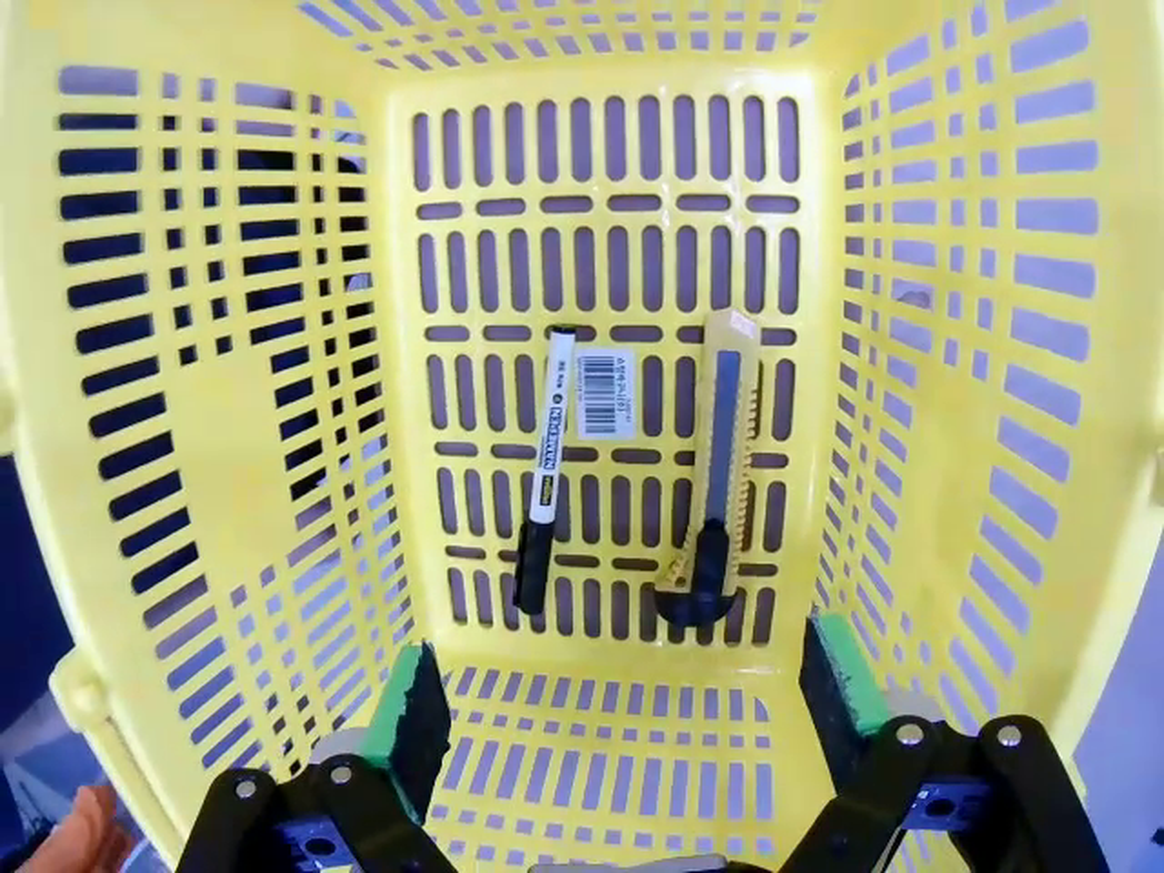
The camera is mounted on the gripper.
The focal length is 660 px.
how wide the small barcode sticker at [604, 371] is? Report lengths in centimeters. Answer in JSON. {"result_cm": 2.5}
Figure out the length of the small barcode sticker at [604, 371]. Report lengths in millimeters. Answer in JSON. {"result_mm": 40}
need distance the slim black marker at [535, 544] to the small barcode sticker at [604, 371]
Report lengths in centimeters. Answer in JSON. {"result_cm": 8.7}
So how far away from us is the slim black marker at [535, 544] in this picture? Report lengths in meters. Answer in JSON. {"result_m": 0.304}
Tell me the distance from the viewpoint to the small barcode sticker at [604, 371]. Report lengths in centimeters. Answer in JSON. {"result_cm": 28.3}
